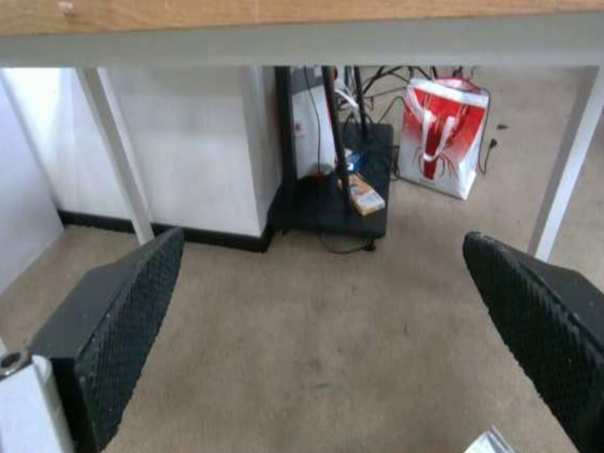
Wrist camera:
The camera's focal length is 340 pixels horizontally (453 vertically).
**pixel (317, 49) or pixel (281, 325) nearer to camera**
pixel (317, 49)

**If I drew a straight line from pixel (204, 420) to pixel (317, 49), how long would it be? (Unit: inches) Just the number.**
30

**depth from camera for pixel (410, 282)
(Unit: inches) Just the number.**
41

**Given 21 in, is pixel (37, 214) nearer the camera than that?**
Nope

